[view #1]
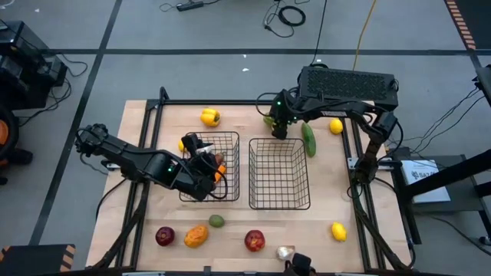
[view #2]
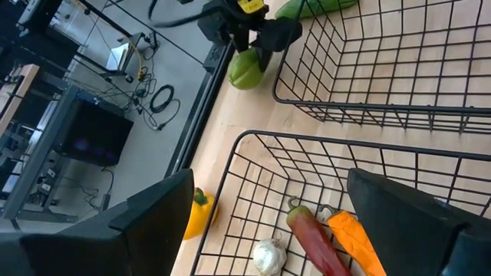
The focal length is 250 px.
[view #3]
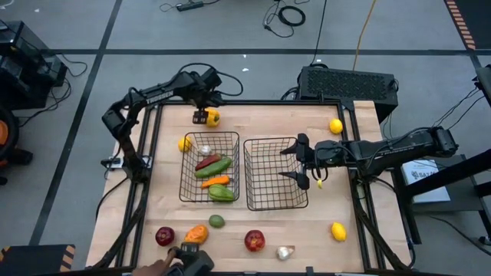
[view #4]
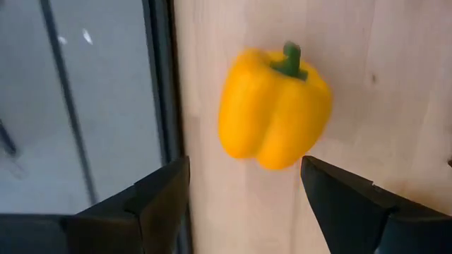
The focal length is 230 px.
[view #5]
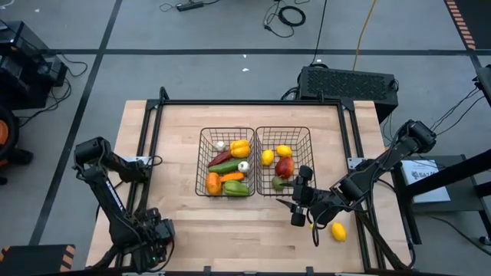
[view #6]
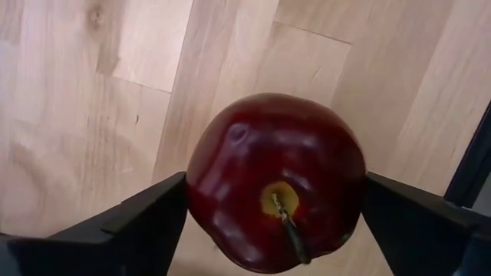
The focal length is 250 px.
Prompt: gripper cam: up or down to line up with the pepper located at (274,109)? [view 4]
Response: The answer is up.

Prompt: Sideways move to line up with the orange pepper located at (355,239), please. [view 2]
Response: 11.3 cm right or so.

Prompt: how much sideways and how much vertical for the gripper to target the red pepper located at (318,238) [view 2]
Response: Shift 7.8 cm right and 16.3 cm down.

